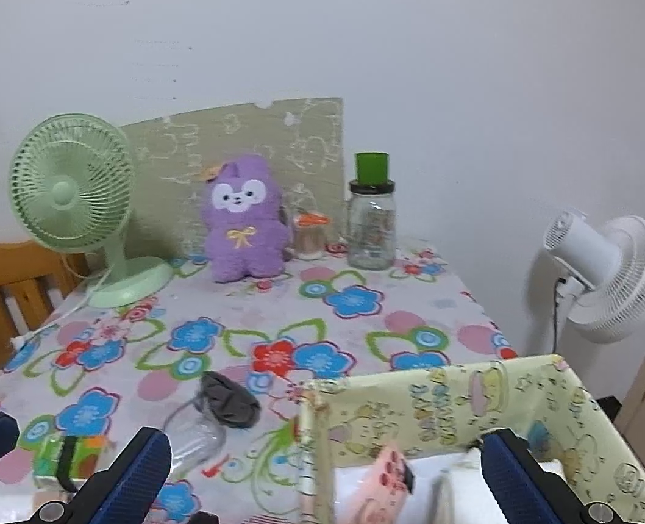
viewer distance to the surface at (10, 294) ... 69.9 cm
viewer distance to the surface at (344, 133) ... 67.2 cm
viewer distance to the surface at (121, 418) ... 32.7 cm
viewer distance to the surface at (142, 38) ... 55.9 cm
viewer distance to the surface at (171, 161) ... 66.1 cm
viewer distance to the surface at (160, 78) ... 59.8 cm
